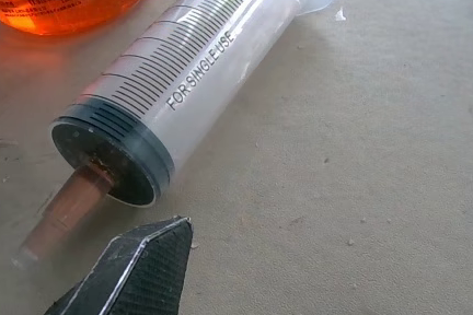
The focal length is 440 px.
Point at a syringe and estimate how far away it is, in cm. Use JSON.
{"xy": [137, 124], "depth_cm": 13.6}
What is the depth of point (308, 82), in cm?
18.6
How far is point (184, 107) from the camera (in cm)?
14.7
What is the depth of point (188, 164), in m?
0.165
